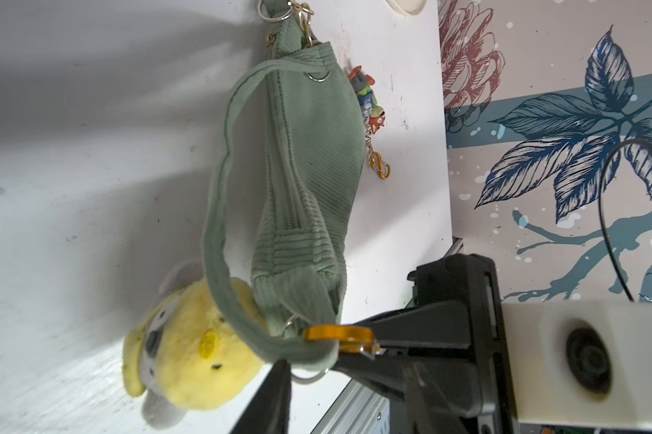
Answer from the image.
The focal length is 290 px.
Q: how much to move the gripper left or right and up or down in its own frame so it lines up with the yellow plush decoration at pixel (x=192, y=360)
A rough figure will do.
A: 0.07 m left, 0.03 m down
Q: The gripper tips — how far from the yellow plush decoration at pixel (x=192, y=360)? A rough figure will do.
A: 0.08 m
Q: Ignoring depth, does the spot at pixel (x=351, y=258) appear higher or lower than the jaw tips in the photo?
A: higher
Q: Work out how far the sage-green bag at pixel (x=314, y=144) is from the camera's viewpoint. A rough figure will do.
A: 0.22 m
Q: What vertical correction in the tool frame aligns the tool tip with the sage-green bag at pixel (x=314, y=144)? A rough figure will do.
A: 0.03 m up
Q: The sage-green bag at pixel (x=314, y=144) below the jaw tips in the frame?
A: no
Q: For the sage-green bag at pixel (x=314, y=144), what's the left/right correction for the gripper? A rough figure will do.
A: 0.03 m left
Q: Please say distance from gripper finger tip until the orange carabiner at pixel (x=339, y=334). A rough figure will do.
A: 0.02 m
